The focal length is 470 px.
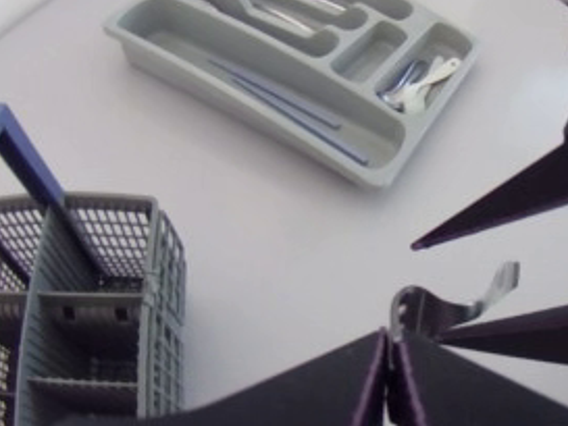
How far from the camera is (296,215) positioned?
1.356ft

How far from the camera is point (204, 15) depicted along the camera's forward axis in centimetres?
48.8

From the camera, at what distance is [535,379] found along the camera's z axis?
1.087ft

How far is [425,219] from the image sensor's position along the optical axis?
415 mm

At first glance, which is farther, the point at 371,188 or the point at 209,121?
the point at 209,121

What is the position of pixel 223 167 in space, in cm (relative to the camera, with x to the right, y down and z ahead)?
(-5.7, -4.2, 43.9)

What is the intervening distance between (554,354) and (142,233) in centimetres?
25.5

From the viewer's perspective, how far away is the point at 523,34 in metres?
0.60

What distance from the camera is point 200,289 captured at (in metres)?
0.37

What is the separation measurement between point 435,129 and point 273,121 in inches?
7.18

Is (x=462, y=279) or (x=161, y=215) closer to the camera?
(x=161, y=215)

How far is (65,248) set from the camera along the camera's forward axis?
0.29 metres

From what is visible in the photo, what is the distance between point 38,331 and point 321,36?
0.41 metres

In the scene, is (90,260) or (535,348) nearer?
(535,348)

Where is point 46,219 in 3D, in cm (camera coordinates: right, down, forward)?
(-14.9, 0.2, 26.8)

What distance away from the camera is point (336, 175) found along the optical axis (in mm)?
437

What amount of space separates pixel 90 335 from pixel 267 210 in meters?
0.19

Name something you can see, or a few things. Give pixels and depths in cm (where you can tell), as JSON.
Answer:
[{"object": "grey drawer organizer", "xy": [298, 48]}, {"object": "basket", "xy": [57, 329], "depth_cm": 27.1}]
